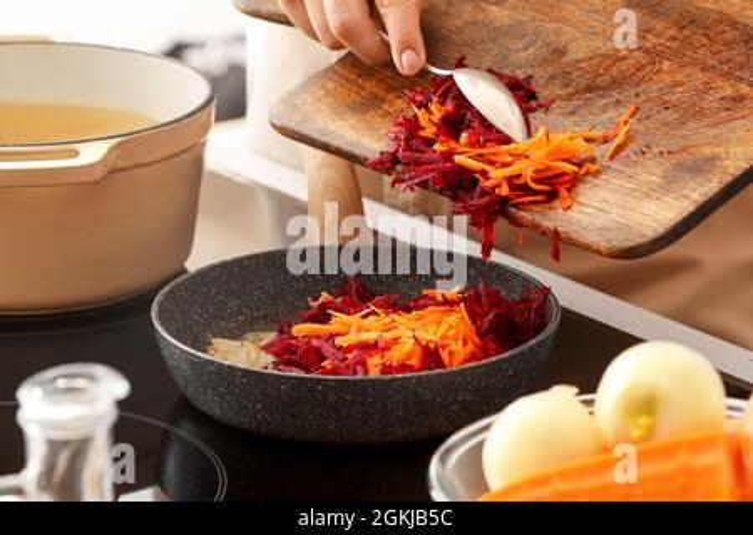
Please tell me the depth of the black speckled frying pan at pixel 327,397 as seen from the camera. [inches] approx. 57.8in
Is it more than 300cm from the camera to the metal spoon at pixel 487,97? no
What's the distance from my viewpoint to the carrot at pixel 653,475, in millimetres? approx. 1270mm
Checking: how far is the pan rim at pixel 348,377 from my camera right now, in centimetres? approx. 146.3cm
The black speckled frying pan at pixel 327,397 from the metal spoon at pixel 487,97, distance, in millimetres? approx. 274mm
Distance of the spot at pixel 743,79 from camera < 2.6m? yes
